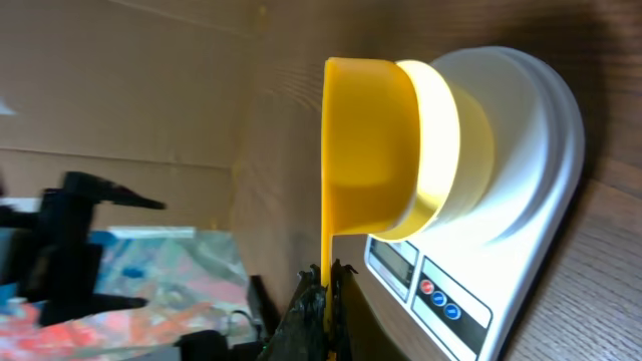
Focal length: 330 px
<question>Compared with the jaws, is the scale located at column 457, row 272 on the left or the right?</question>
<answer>right</answer>
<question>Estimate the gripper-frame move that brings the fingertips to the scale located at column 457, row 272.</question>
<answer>right: 0.101 meters, down: 0.088 meters, forward: 0.115 meters</answer>
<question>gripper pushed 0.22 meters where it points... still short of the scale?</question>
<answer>no</answer>
